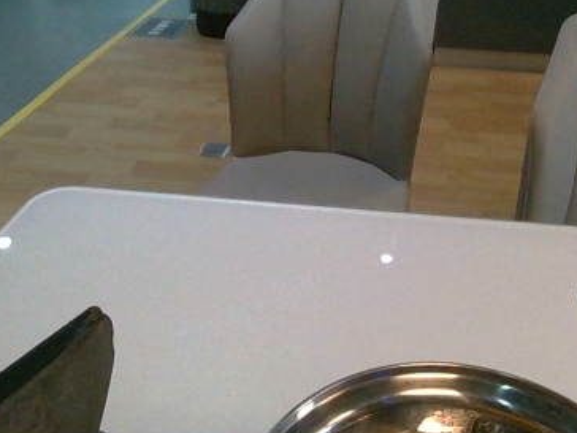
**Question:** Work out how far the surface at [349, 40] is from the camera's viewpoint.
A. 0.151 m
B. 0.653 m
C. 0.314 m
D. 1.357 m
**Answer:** D.

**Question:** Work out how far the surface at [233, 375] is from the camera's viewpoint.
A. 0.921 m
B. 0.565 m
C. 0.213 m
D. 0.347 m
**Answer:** B.

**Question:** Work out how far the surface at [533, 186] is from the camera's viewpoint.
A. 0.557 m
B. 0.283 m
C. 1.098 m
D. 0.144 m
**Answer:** C.

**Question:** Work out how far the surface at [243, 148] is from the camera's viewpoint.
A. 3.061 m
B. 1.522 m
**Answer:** B.

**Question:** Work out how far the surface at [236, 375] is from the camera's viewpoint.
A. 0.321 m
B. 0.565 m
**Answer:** B.

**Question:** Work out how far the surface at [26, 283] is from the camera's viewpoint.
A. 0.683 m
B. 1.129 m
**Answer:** A.

